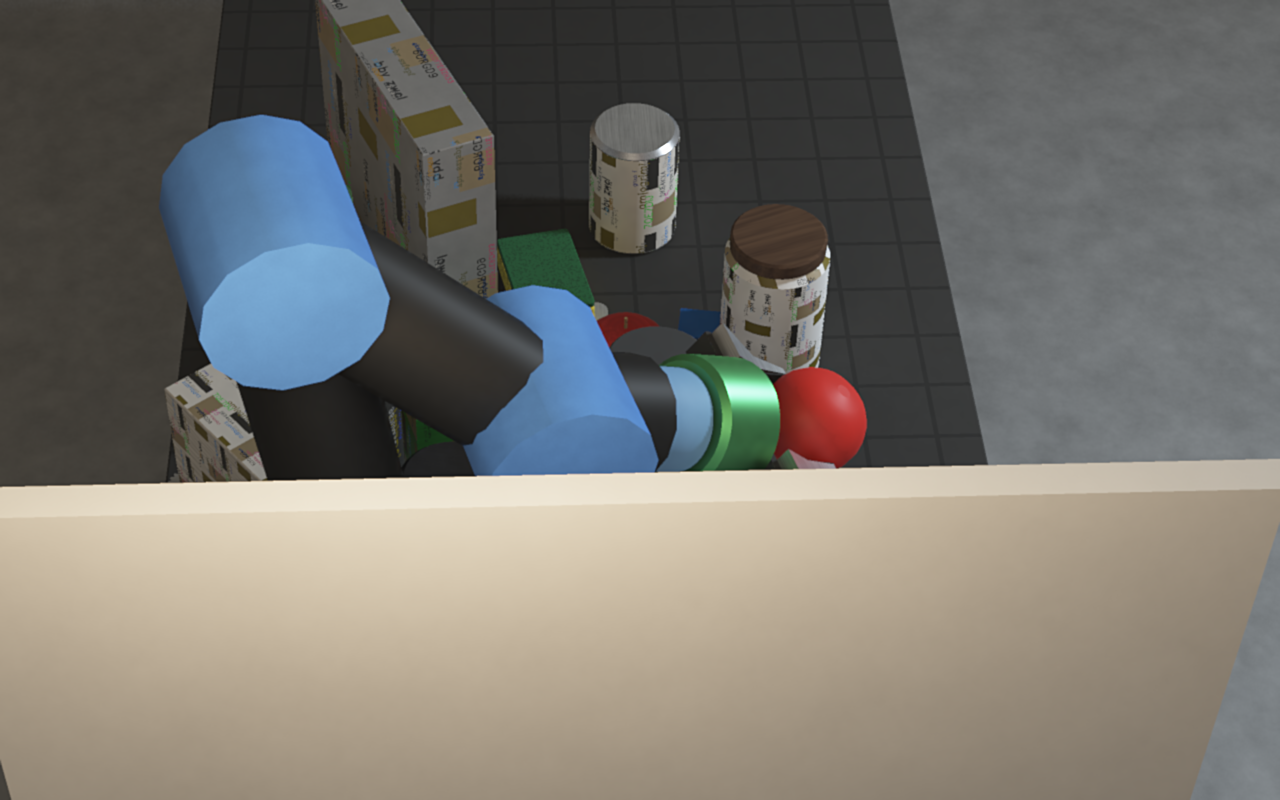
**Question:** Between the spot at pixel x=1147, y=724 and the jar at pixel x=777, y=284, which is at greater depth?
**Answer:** jar at pixel x=777, y=284

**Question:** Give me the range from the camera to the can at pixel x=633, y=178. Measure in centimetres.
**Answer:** 195

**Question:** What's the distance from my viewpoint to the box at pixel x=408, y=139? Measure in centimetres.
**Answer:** 171

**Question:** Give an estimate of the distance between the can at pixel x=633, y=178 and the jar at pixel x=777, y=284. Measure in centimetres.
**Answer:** 20

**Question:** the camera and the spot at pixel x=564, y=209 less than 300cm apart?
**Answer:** yes

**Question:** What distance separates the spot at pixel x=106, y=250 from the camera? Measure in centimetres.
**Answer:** 298

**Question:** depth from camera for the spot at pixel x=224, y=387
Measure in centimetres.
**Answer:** 161

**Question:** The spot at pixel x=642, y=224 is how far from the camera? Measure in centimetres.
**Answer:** 199

